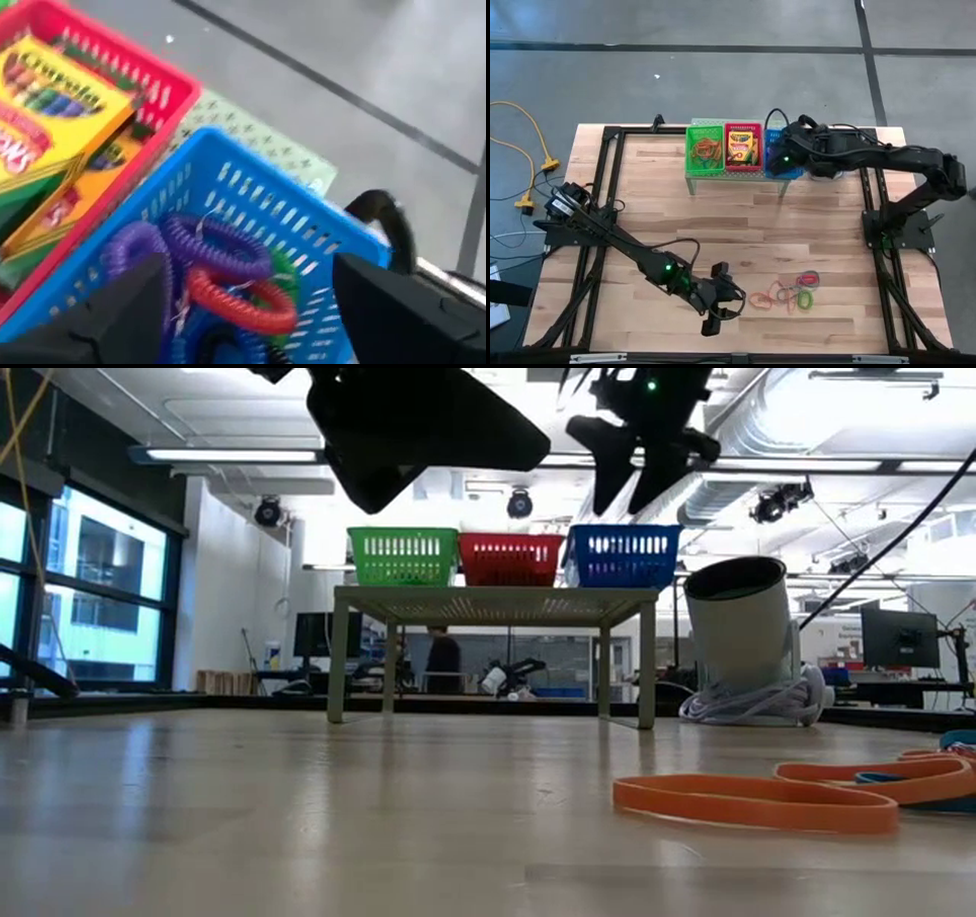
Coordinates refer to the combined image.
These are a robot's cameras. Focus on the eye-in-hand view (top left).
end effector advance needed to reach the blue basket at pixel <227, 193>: 9.3cm
